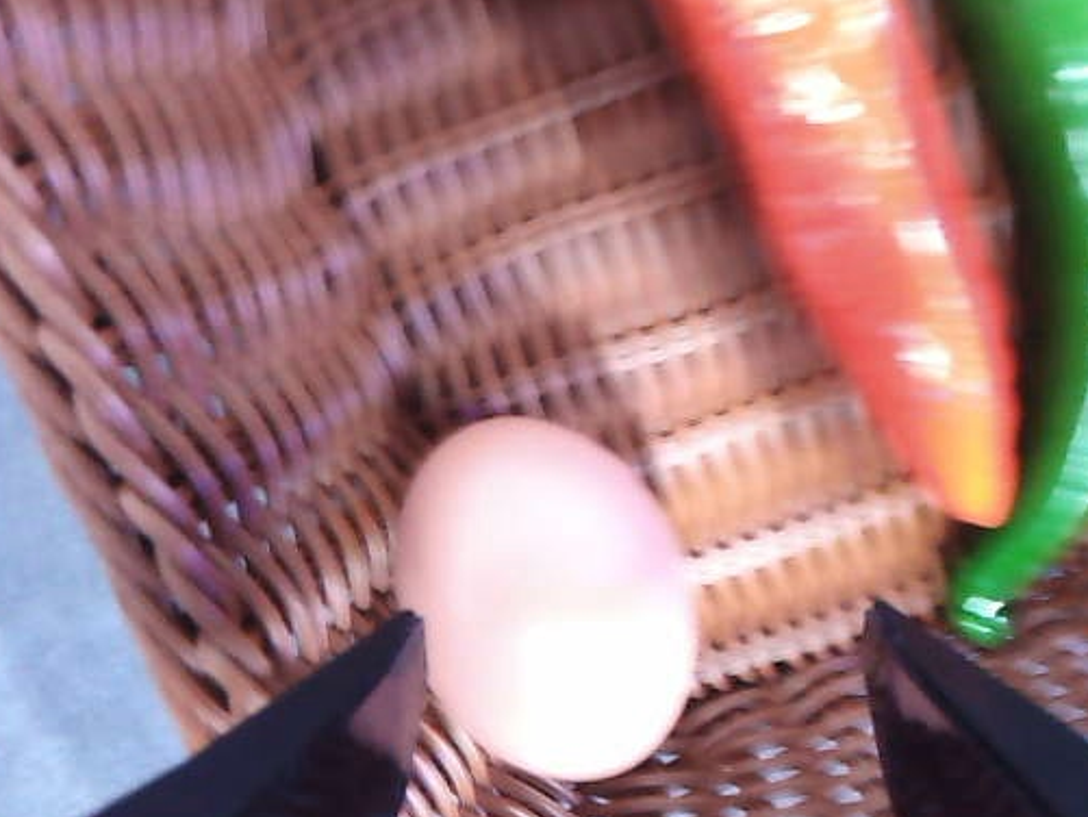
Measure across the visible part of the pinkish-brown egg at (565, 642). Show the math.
Physical size ≈ 5.8 cm
Edge pixels: (482, 421), (615, 772)
Apparent size = √((615 − 482)² + (772 − 421)²) = 375 px
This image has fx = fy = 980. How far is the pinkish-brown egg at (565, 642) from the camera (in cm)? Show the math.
Distance from the camera = focal length × physical size ÷ apparent size = 980 × 5.8 ÷ 375 = 15.2 cm
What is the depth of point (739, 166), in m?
0.17
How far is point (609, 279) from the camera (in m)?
0.17
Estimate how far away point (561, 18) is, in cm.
16.5
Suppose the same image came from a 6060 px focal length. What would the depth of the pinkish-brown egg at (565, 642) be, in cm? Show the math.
Distance from the camera = focal length × physical size ÷ apparent size = 6060 × 5.8 ÷ 375 = 93.7 cm
